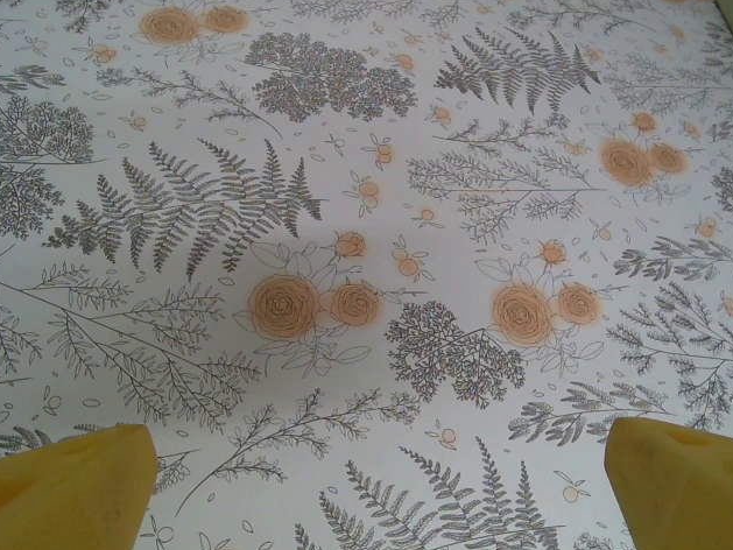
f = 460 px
Does the spot at (618, 276) fall at a range of less than 55 cm from the camera? Return a boolean.
=> True
Does the spot at (104, 495) fall at a range of less than 4 cm from the camera? Return a boolean.
=> False
Does the spot at (640, 368) fall at a range of less than 40 cm from the camera? Return a boolean.
=> True
Does the spot at (131, 505) fall at a range of less than 4 cm from the camera? Return a boolean.
=> False
Does the spot at (107, 246) fall at a range of less than 20 cm from the camera? Return a boolean.
=> False
Does the spot at (134, 44) fall at a range of less than 80 cm from the camera? Return a boolean.
=> True
Distance of the spot at (107, 524) from the lens?
=> Approximately 8.0 cm
What distance separates the spot at (618, 276) from the spot at (107, 524)?
=> Approximately 31.9 cm
